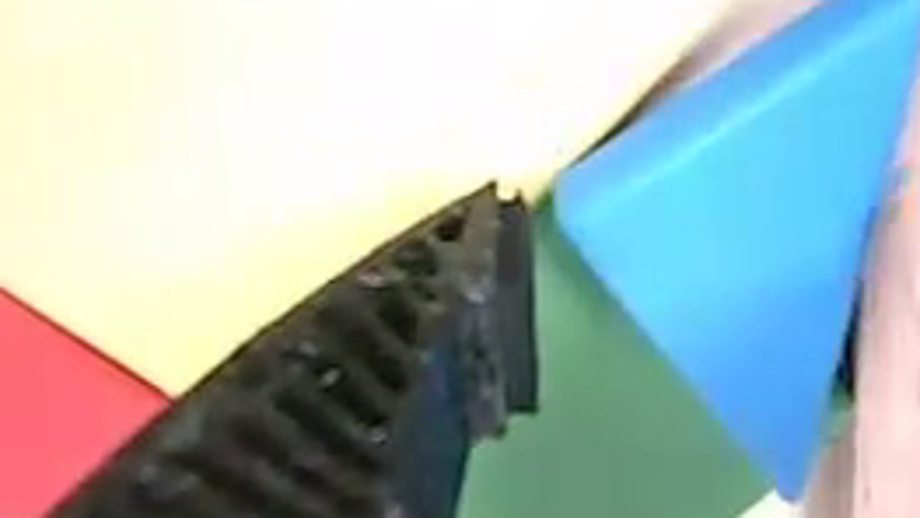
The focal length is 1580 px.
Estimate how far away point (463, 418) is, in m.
0.12
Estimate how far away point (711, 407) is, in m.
0.13
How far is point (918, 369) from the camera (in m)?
0.14
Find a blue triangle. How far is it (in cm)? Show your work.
Pixel: (722, 215)
Edges: (593, 156), (870, 229)
Span in pixels = √((870 - 593)² + (229 - 156)²) = 286 px
True span ≈ 2.4 cm
Distance = focal length × true span / span in pixels = 1580 × 2.4 / 286 = 13.3 cm
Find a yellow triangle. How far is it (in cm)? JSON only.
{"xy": [155, 127], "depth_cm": 13.3}
